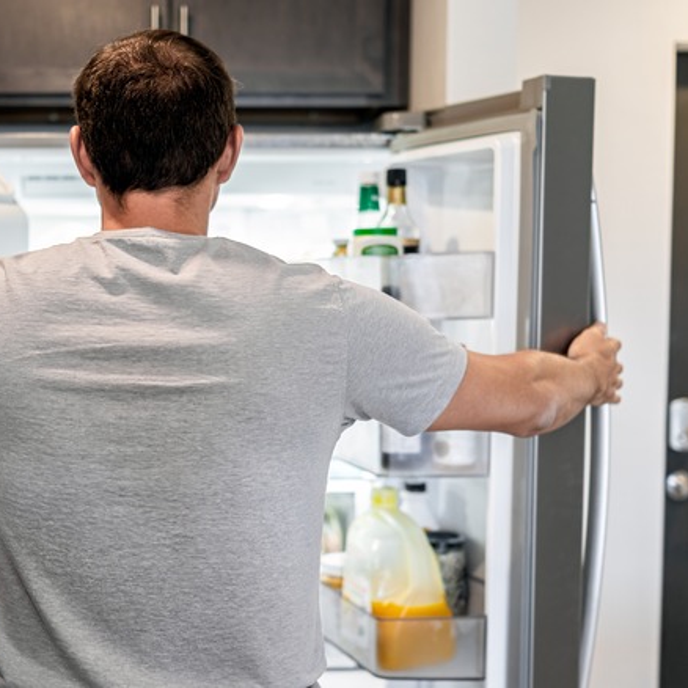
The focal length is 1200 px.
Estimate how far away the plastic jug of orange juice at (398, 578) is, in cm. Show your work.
Edge pixels: (373, 487), (422, 668)
Real span: about 28.3 cm
Apparent span = sqrt((422 - 373)^2 + (668 - 487)^2) = 188 px
Depth = focal length * real span / apparent span = 1200 * 28.3 / 188 = 180.6 cm
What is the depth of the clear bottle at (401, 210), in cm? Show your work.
Edge pixels: (388, 169), (407, 254)
Real span: about 13.5 cm
Apparent span = sqrt((407 - 388)^2 + (254 - 169)^2) = 87 px
Depth = focal length * real span / apparent span = 1200 * 13.5 / 87 = 186.2 cm
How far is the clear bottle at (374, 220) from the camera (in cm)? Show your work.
Edge pixels: (375, 182), (375, 257)
Real span: about 11.4 cm
Apparent span = 257 - 182 = 75 px
Depth = focal length * real span / apparent span = 1200 * 11.4 / 75 = 182.4 cm
